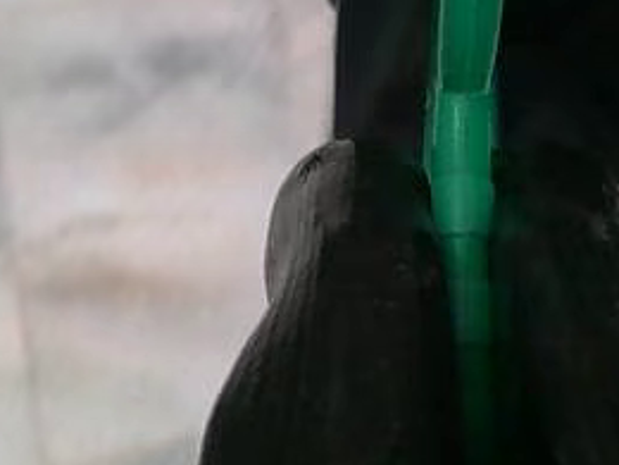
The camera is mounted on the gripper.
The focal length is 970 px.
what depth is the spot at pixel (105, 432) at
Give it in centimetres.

86.5 centimetres

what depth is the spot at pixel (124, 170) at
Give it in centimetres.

89.7 centimetres

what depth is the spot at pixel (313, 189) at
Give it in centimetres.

8.6 centimetres

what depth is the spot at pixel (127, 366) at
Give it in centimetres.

86.9 centimetres

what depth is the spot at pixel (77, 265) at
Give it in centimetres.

89.3 centimetres

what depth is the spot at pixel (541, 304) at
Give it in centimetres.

6.6 centimetres

